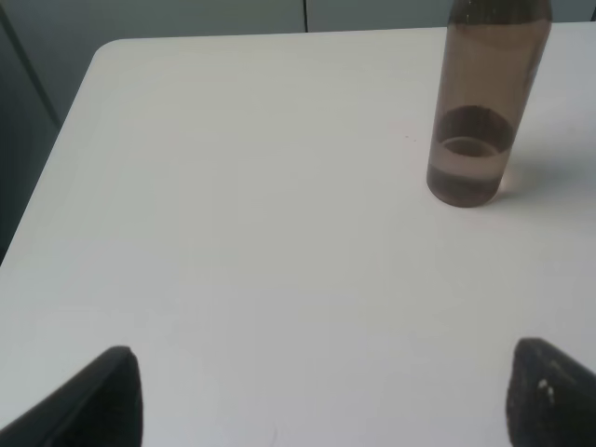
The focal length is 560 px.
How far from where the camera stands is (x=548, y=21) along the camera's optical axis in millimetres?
359

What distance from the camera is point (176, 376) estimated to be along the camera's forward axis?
0.384 metres

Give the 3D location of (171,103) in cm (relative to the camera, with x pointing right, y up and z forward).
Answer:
(-13.2, 12.4, 57.0)

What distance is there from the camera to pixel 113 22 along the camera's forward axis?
79.3cm

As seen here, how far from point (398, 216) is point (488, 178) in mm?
77

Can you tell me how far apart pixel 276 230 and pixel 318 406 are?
152 millimetres

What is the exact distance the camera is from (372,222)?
1.534 feet

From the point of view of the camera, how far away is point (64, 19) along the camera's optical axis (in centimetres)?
79.0

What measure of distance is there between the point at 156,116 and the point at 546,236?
37.2 centimetres

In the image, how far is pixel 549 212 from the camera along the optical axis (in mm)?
470

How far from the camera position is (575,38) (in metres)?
0.623

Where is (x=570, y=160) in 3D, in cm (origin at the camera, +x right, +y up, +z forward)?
(23.8, 5.9, 50.8)

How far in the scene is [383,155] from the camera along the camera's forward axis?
1.698 feet

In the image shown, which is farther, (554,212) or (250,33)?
(250,33)

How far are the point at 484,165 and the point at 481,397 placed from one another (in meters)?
0.173

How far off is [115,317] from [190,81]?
281 millimetres

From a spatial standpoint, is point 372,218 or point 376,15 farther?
point 376,15

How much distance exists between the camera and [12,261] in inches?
17.81

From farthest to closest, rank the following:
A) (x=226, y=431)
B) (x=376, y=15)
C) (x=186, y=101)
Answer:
1. (x=376, y=15)
2. (x=186, y=101)
3. (x=226, y=431)

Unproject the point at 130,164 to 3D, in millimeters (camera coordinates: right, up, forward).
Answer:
(-157, 57, 517)

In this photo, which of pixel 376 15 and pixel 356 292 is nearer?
pixel 356 292

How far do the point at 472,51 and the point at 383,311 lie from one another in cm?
18.8

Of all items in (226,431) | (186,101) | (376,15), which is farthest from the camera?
(376,15)
